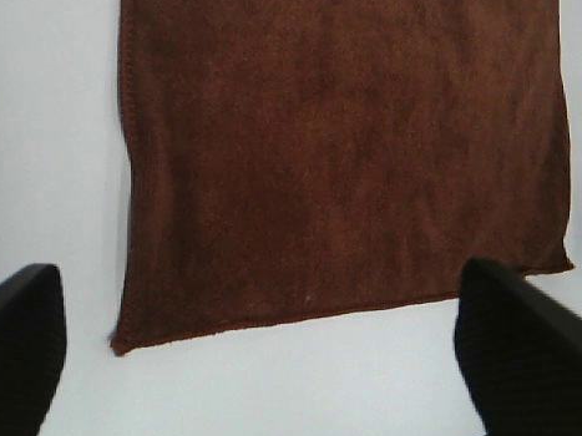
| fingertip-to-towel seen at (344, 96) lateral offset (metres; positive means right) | 0.043 |
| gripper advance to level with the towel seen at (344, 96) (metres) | 0.180 |
